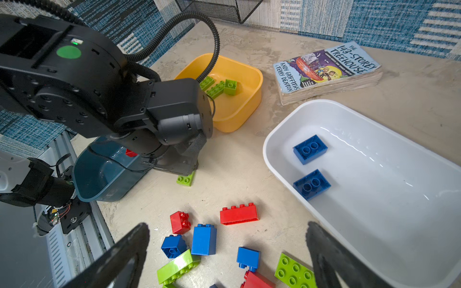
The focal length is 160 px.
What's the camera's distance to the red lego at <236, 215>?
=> 284 mm
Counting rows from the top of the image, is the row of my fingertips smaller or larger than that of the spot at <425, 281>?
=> smaller
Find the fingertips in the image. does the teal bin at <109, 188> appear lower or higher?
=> higher
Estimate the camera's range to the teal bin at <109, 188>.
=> 350 mm
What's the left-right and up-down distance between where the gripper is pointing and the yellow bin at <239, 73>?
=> right 27 mm, up 48 mm
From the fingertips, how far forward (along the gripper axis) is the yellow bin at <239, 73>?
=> 412 mm
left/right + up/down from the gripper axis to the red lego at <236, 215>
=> right 13 mm, down 145 mm
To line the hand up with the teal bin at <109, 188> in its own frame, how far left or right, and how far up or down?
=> left 258 mm, down 151 mm
